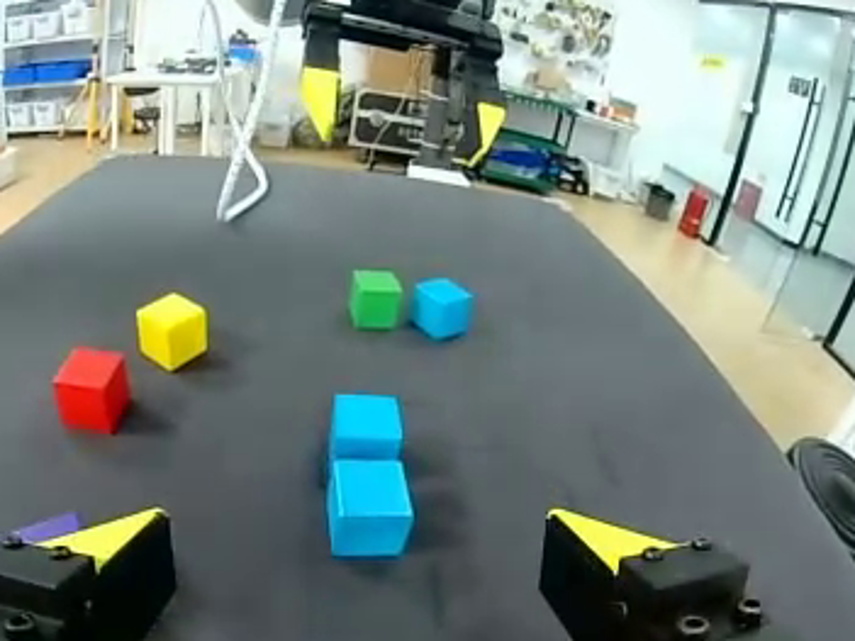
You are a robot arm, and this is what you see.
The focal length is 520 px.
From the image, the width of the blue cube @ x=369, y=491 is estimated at 3.3 cm.
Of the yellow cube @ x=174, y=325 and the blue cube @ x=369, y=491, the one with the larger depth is the yellow cube.
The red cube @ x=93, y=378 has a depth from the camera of 22.3 cm.
